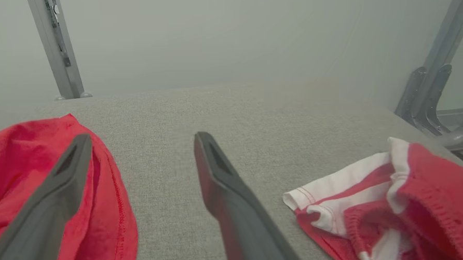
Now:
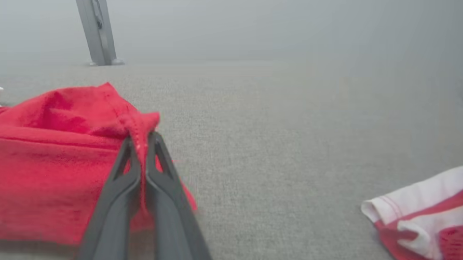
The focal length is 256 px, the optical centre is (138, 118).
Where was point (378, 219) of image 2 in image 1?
[296, 207]
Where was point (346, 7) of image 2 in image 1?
[282, 33]
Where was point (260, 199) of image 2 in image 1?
[200, 201]
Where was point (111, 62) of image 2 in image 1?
[80, 95]
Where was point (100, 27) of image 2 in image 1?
[68, 64]
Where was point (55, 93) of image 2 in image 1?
[18, 126]
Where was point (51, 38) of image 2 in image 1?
[20, 76]
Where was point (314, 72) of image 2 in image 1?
[251, 91]
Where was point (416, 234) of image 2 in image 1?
[319, 214]
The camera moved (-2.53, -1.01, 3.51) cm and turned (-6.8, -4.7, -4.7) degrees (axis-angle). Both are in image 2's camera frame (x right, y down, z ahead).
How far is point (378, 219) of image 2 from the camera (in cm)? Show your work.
Match in image 1: (296, 207)
Lens distortion: too large to triangulate
Depth ≈ 17.3 cm
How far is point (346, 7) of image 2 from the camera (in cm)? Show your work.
Match in image 1: (282, 33)
Lens distortion: too large to triangulate
Depth ≈ 55.1 cm
